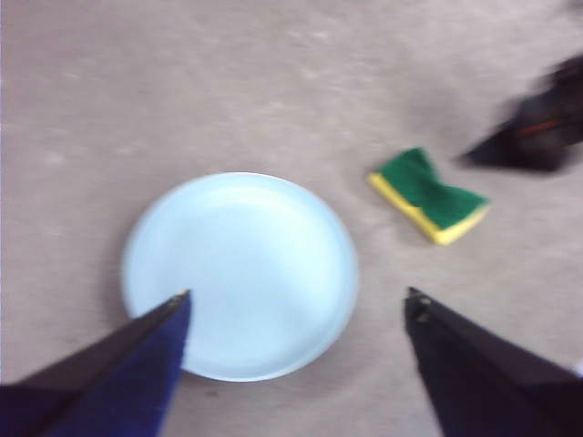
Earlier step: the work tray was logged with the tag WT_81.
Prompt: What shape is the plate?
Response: The plate is round.

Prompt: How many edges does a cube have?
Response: Twelve edges

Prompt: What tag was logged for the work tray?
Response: WT_81

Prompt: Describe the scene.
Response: A pale blue plate lies on a mottled grey-brown surface, with a green and yellow sponge to its upper right. Dark gripper fingers show at the bottom of the view, and a blurry black object is at the right edge.

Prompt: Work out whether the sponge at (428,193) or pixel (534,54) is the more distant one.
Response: Pixel (534,54) is the farther one.

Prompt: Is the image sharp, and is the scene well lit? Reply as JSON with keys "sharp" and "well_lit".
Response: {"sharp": false, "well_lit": true}

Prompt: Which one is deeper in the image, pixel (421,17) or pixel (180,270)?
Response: Looks like pixel (421,17).

